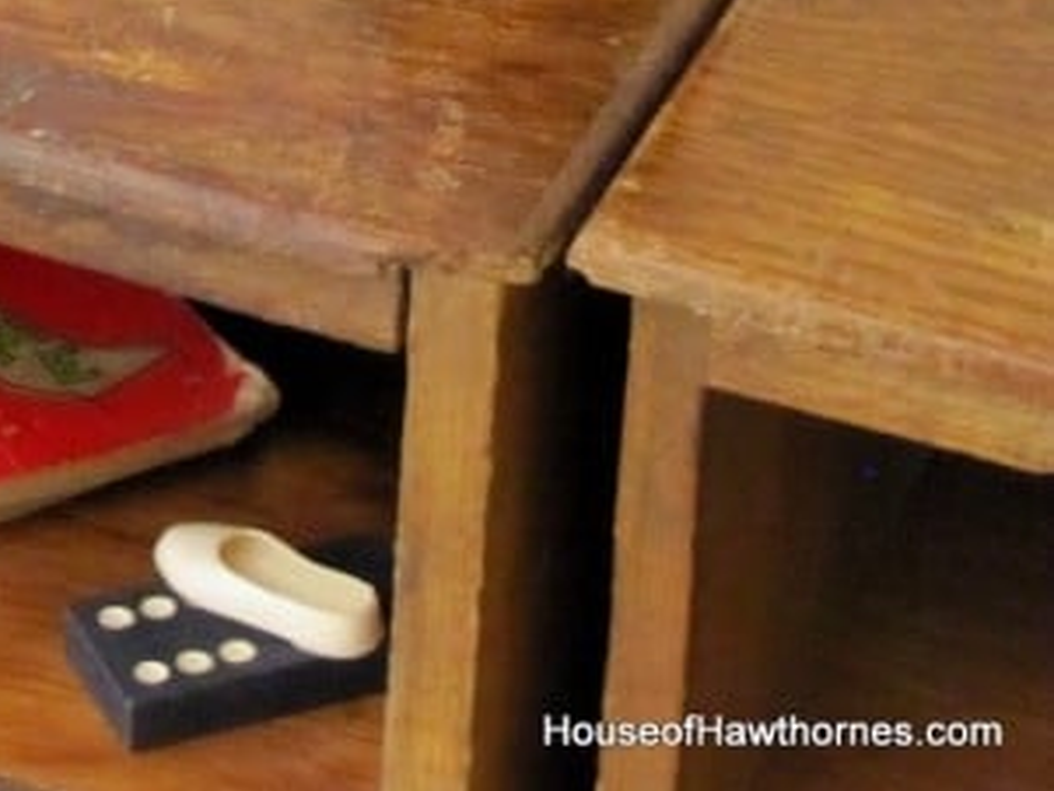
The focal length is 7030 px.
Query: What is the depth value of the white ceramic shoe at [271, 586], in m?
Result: Roughly 1.152 metres from the viewpoint.
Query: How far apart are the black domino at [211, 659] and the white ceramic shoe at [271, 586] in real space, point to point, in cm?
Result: It comes to 1.7 centimetres.
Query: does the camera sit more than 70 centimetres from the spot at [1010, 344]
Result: Yes.
